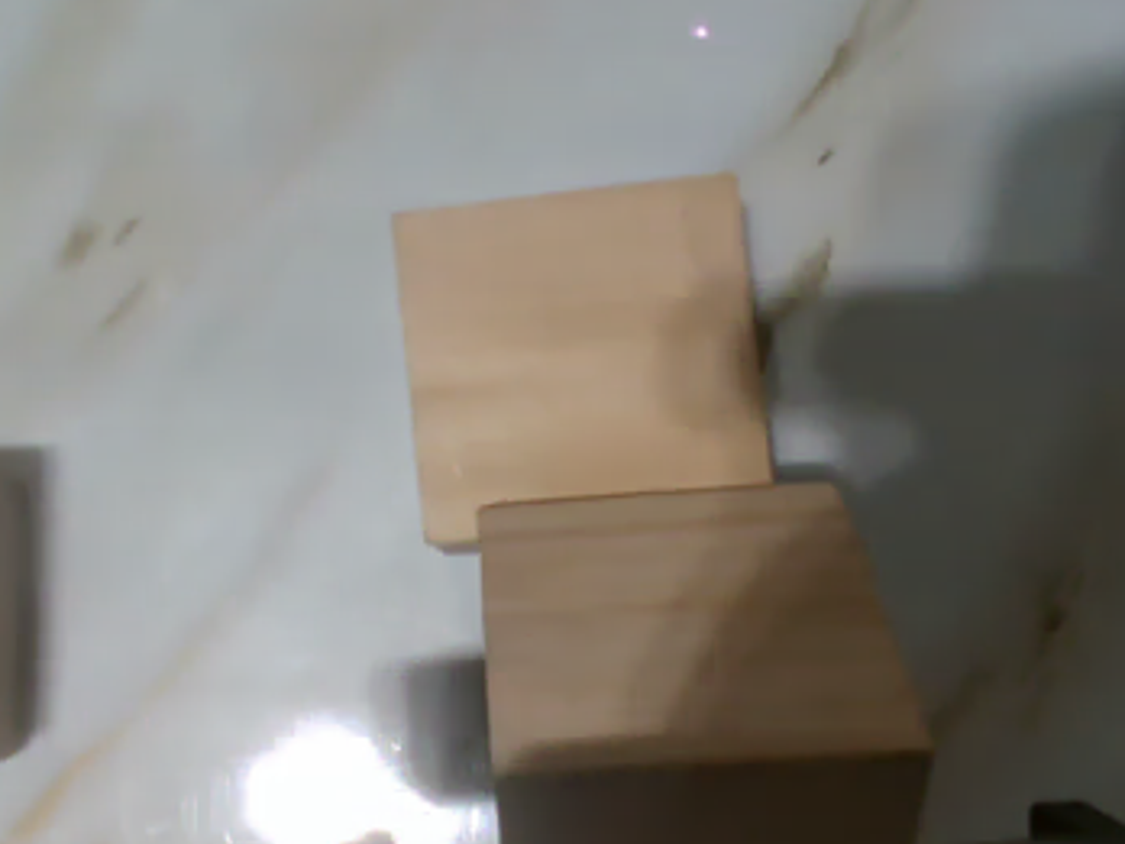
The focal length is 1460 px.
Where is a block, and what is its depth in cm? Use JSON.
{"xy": [577, 292], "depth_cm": 25.0}
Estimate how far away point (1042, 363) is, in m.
0.30
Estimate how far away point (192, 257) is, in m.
0.31
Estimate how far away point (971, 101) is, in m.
0.31
